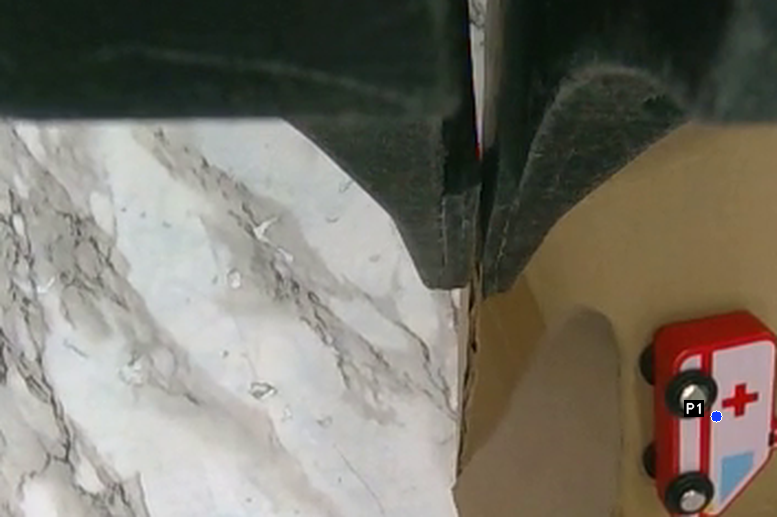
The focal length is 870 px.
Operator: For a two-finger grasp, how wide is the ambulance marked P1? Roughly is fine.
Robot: about 38mm
